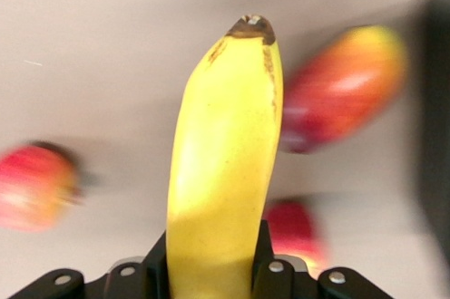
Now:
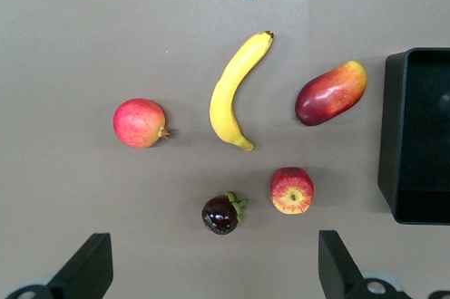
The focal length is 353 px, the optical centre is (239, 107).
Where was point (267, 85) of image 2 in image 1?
hidden
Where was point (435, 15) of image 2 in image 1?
out of view
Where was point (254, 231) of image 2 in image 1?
hidden
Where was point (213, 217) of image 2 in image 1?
hidden
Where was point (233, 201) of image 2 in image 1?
hidden
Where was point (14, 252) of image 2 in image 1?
out of view
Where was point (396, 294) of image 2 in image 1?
on the gripper
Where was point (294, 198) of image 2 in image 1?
hidden
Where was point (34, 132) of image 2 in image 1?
out of view
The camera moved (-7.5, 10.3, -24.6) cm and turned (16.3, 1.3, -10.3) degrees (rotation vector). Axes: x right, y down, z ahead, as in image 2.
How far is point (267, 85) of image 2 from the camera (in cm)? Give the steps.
Same point in image 1: hidden, so can't triangulate
Depth ≈ 56.0 cm
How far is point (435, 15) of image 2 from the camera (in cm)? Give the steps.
Same point in image 1: out of view, so can't triangulate
Depth ≈ 52.7 cm
